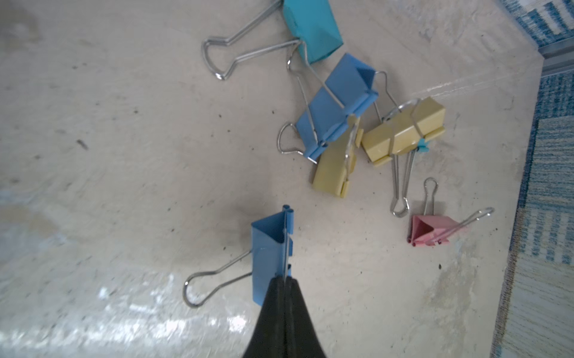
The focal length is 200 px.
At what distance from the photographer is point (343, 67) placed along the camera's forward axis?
0.102 m

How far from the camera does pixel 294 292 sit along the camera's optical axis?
0.082 metres

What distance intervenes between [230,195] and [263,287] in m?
0.052

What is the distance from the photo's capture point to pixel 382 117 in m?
0.168

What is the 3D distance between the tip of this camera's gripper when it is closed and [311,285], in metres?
0.065

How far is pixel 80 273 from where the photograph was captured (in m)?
0.099

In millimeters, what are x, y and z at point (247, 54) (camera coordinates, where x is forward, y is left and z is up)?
(122, 22, 69)

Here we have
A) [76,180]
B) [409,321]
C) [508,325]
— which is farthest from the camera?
[508,325]

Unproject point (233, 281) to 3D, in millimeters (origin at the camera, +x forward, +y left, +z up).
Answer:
(129, 32, -62)

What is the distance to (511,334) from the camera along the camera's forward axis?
0.954 feet

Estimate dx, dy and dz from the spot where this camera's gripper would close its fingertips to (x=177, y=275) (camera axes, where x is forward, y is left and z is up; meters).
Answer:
(0.020, 0.062, -0.002)

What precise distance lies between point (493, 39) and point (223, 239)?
1.125ft

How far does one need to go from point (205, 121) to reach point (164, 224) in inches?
2.28

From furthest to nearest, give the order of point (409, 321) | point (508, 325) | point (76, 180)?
point (508, 325) → point (409, 321) → point (76, 180)

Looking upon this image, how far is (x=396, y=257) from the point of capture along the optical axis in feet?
0.613

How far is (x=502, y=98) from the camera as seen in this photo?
0.241m

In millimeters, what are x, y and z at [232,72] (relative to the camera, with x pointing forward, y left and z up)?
(120, 30, 58)

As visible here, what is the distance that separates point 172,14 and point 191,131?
0.057m

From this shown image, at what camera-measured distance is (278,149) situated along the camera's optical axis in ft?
0.440

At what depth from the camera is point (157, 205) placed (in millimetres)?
110

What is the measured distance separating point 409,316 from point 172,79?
27.3 cm

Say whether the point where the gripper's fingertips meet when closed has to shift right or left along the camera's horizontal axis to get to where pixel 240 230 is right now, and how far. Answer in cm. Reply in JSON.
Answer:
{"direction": "left", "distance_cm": 2.8}

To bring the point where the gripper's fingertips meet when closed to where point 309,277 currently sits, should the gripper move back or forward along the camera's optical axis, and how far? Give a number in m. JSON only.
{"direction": "forward", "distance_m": 0.056}

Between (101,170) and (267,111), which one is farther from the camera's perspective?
(267,111)

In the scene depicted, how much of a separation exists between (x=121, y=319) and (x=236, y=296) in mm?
60

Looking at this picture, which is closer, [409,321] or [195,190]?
[195,190]
